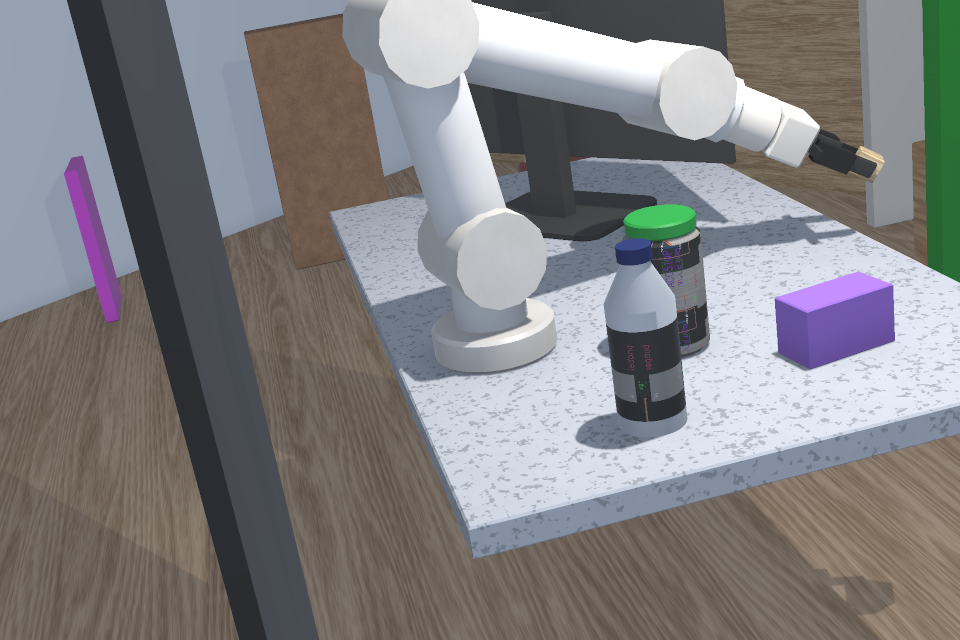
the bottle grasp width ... 0.058 metres
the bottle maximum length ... 0.170 metres
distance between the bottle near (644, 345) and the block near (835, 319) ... 0.213 metres
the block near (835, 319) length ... 0.110 metres
